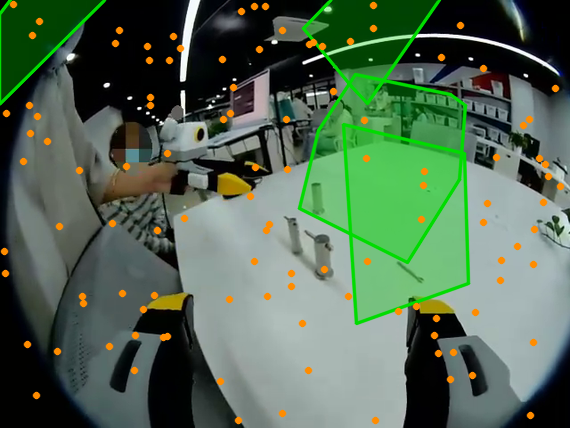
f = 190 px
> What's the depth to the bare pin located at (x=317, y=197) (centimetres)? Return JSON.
{"estimate_cm": 38.0}
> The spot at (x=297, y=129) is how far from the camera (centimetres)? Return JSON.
{"estimate_cm": 320.1}
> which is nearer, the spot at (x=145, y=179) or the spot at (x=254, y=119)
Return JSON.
{"estimate": "spot at (x=145, y=179)"}
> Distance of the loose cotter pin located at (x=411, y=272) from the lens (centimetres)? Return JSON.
{"estimate_cm": 22.7}
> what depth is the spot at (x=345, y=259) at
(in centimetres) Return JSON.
{"estimate_cm": 27.8}
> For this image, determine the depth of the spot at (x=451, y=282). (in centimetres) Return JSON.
{"estimate_cm": 19.0}
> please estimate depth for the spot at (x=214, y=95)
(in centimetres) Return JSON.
{"estimate_cm": 412.3}
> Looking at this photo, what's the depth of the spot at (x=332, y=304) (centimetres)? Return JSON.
{"estimate_cm": 21.4}
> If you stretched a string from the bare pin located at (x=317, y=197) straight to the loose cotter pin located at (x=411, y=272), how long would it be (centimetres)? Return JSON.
{"estimate_cm": 22.9}
